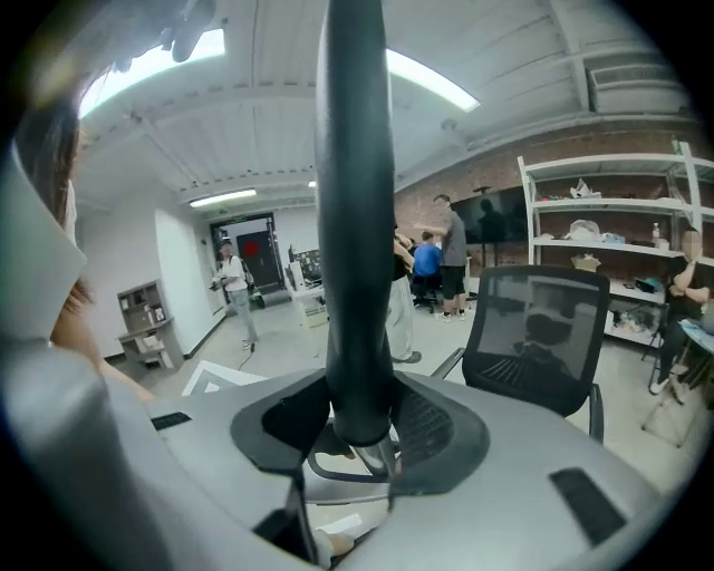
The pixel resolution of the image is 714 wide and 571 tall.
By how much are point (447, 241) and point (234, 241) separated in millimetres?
5960

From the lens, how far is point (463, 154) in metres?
2.332

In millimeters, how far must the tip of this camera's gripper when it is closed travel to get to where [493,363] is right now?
710

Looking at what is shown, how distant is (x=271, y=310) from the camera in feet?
13.332

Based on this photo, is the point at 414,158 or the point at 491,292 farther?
the point at 414,158

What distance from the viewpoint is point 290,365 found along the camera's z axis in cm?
181.6

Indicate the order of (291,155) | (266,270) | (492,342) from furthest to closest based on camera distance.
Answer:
1. (266,270)
2. (291,155)
3. (492,342)

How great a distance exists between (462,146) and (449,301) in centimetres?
284.2

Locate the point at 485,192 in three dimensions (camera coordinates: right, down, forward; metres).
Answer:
(1.952, -1.527, 2.070)

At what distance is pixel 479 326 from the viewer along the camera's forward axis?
0.592m

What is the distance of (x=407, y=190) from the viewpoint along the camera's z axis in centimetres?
391.5

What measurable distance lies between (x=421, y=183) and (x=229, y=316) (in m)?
6.118

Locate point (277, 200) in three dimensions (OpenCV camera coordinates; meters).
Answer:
(-2.463, -2.618, 4.295)

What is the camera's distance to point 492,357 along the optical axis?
0.533 m

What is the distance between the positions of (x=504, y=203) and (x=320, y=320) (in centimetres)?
340.7

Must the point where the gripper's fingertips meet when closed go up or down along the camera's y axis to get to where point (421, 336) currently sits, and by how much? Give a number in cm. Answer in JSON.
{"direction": "down", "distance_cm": 56.0}

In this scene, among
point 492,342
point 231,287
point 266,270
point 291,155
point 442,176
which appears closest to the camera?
point 492,342

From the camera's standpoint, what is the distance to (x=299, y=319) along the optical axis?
324.6 cm

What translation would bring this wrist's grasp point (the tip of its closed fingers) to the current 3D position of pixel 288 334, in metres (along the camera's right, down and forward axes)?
(-1.210, 0.691, 2.525)

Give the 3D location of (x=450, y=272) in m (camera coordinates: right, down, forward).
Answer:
(1.197, -0.227, 2.115)

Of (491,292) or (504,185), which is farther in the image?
(504,185)

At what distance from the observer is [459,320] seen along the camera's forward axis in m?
2.264

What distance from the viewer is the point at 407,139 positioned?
93.67 inches

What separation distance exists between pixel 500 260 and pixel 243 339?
4603mm

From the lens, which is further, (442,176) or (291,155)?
(442,176)

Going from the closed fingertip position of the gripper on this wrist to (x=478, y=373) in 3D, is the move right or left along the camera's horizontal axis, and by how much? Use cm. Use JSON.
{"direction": "right", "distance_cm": 48.8}

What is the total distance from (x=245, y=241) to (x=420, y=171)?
5476mm
